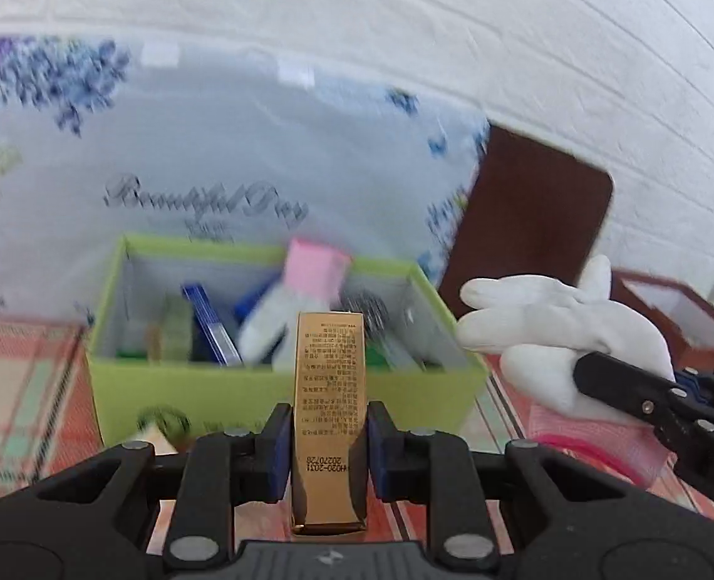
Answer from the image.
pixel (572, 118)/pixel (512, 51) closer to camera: pixel (512, 51)
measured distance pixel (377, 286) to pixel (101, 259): 10 inches
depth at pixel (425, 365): 16 inches
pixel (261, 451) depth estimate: 4 inches
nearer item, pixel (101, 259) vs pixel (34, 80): pixel (34, 80)
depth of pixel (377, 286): 18 inches
